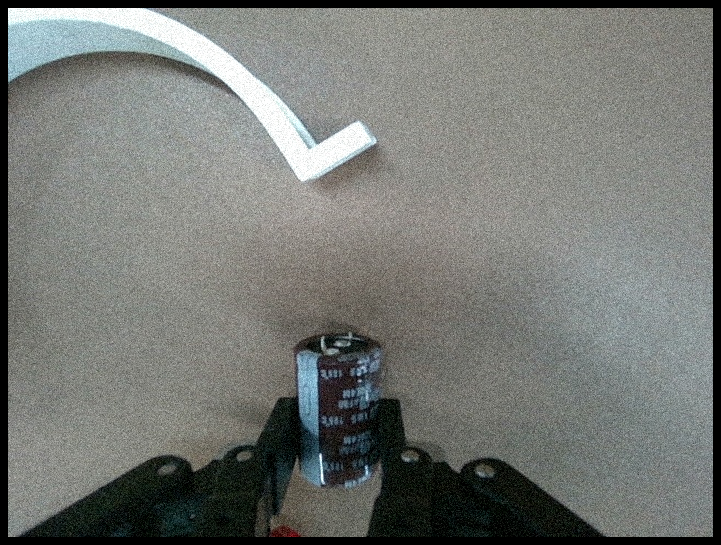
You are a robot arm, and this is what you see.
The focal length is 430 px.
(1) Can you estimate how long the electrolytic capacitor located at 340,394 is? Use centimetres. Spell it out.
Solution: Five centimetres
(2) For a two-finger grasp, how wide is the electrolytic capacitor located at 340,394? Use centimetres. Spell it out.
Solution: Three centimetres
